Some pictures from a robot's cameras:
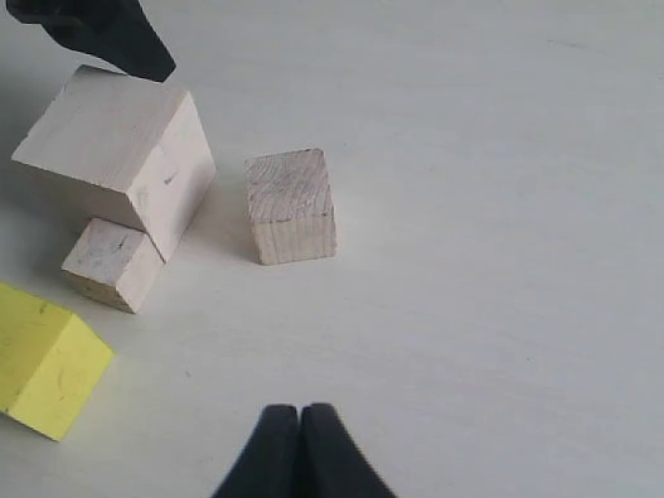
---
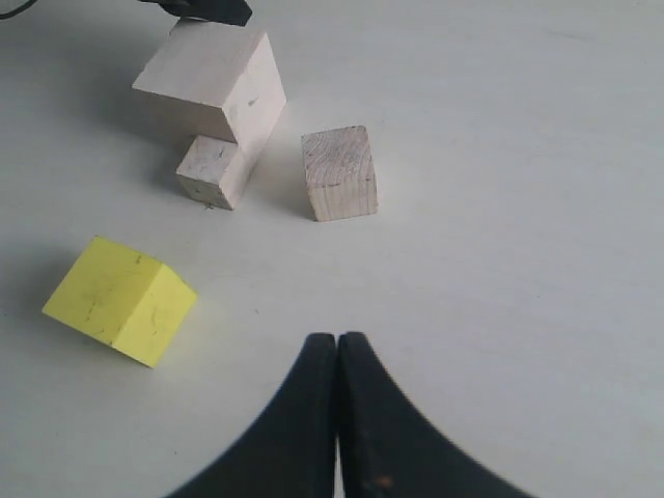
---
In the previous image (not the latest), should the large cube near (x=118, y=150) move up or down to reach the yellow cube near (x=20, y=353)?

Down.

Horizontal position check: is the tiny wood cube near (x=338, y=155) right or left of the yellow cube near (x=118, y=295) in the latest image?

Right.

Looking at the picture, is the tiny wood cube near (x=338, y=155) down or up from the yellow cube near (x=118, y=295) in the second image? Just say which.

Up.

